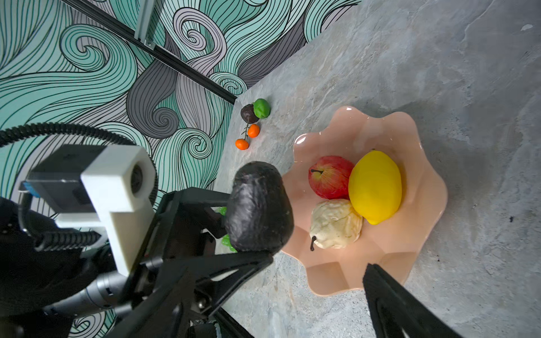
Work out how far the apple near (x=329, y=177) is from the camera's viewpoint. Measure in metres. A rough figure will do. 0.27
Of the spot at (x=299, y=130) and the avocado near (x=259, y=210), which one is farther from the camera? spot at (x=299, y=130)
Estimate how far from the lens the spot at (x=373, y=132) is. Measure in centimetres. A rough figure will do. 28
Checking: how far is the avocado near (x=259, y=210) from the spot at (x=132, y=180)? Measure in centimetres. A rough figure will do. 8
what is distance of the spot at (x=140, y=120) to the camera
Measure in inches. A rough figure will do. 26
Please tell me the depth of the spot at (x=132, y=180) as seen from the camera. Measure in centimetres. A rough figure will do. 11
